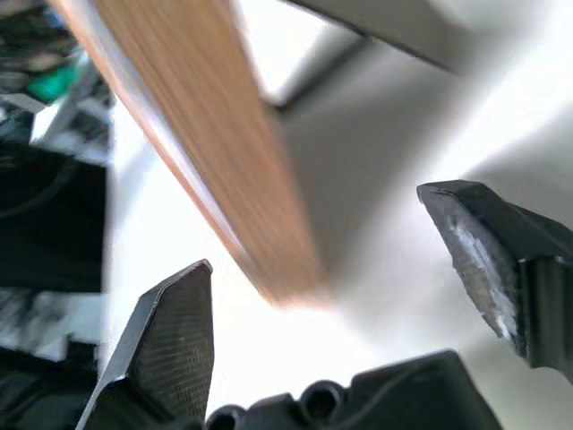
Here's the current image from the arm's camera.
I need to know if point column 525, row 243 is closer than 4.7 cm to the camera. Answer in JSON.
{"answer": false}
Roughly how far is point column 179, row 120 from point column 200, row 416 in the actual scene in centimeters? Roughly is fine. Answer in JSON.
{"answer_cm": 7}
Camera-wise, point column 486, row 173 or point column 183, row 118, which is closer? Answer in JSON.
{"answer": "point column 183, row 118"}
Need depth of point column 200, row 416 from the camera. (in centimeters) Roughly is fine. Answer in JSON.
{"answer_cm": 8}
